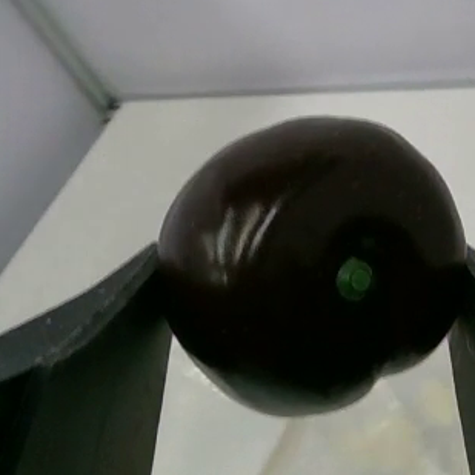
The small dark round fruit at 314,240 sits 11.1 centimetres from the camera.
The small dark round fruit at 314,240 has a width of 6.3 centimetres.
